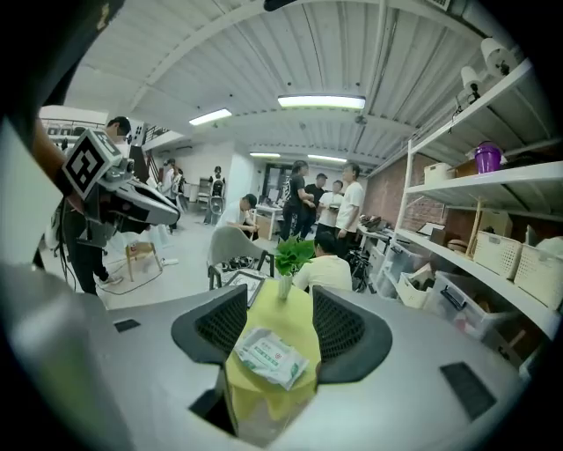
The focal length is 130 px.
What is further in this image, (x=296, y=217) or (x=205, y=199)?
(x=205, y=199)

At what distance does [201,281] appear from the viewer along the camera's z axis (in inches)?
55.20

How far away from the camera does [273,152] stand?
4.565 meters

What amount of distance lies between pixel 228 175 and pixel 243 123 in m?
2.096

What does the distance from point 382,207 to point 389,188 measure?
21.58 inches

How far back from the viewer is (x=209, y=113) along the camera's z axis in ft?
6.564

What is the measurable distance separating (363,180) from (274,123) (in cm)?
392.4

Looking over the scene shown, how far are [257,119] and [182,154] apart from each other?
423.0 centimetres

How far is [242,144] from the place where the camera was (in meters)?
4.583

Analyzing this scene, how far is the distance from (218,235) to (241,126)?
350.0 cm

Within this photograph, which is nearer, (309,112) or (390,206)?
(309,112)

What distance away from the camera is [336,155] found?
3993mm

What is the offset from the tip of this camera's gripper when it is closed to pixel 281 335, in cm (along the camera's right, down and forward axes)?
(0.8, 33.4, 26.5)

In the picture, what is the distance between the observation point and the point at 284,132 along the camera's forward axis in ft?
11.390

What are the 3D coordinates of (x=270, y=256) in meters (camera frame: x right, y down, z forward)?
(-0.094, 0.294, 1.084)

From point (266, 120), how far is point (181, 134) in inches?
144.68

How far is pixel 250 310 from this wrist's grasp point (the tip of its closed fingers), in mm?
467

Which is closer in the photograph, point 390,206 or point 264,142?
point 390,206

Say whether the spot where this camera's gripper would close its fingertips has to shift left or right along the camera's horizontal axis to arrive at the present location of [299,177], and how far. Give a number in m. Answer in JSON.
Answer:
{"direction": "right", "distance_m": 0.269}

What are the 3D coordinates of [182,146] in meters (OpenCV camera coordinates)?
(-4.325, -3.265, 4.542)

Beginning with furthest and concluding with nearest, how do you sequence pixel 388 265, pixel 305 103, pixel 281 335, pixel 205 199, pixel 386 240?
pixel 205 199
pixel 386 240
pixel 305 103
pixel 388 265
pixel 281 335

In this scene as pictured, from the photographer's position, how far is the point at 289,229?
6.939 ft

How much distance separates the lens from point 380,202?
3.234 m

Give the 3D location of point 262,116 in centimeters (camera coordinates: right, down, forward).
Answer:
(-44.2, -241.7, 258.4)

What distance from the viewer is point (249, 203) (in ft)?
6.338

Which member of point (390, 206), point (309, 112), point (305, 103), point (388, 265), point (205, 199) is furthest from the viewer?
point (205, 199)

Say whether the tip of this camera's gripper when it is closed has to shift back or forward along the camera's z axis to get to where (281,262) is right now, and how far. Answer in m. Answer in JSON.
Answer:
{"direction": "forward", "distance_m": 0.324}
